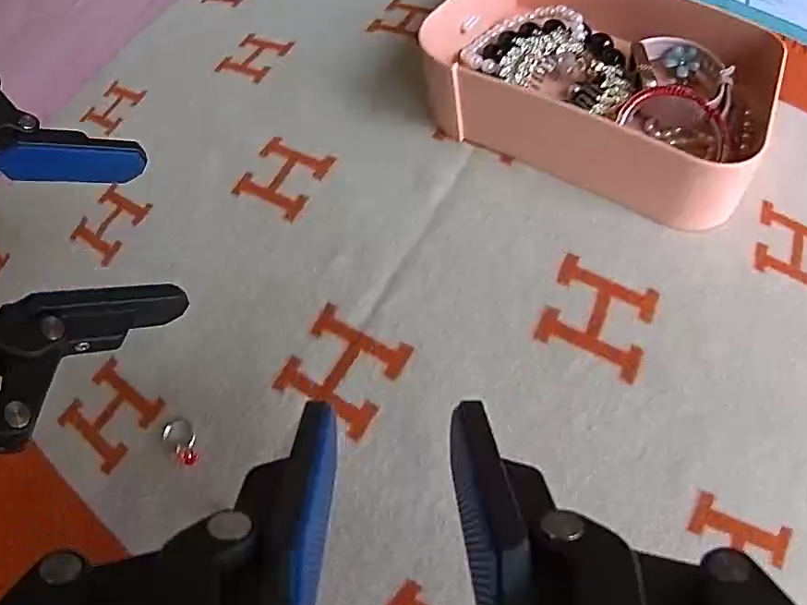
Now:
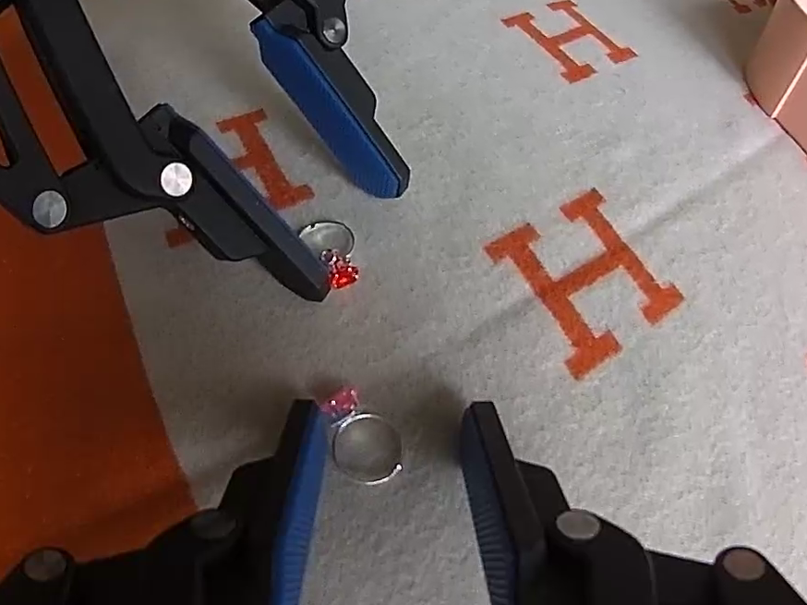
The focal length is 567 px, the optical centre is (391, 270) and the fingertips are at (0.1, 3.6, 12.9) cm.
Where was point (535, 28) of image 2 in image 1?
[256, 184]
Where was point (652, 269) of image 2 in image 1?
[384, 340]
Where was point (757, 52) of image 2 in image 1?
[429, 91]
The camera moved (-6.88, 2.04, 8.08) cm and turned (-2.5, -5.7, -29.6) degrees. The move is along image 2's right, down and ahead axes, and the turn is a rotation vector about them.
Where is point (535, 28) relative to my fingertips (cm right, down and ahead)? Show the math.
Same point in image 1: (256, 184)
Lens distortion: too large to triangulate
Estimated depth ≈ 21.5 cm
Right of the camera ≈ 6.0 cm
Down from the camera ≈ -10.1 cm
Offset = (right, down, depth) - fingertips = (6.0, -10.1, 21.5) - (0.1, 3.6, 12.9) = (5.9, -13.7, 8.6) cm
Between the fingers? no
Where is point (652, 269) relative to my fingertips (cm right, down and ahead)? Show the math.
Same point in image 1: (384, 340)
Lens distortion: too large to triangulate
Estimated depth ≈ 15.4 cm
Right of the camera ≈ 7.7 cm
Down from the camera ≈ 0.0 cm
Offset = (right, down, depth) - fingertips = (7.7, 0.0, 15.4) - (0.1, 3.6, 12.9) = (7.6, -3.6, 2.5) cm
Between the fingers? no
